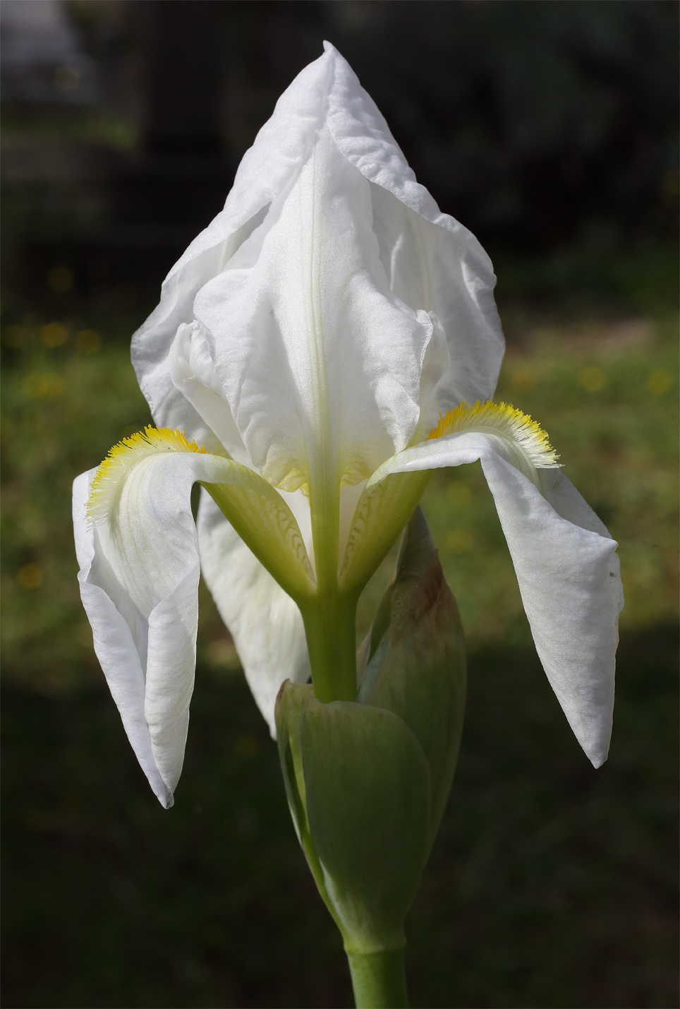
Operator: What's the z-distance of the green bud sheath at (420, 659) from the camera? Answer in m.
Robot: ~0.224m
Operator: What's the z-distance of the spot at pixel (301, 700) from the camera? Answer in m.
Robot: ~0.221m
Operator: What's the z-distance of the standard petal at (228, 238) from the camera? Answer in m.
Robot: ~0.226m
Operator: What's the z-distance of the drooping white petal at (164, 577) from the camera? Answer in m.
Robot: ~0.208m
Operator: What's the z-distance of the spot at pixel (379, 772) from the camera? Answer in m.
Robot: ~0.216m
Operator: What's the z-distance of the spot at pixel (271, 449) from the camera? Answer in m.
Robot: ~0.223m
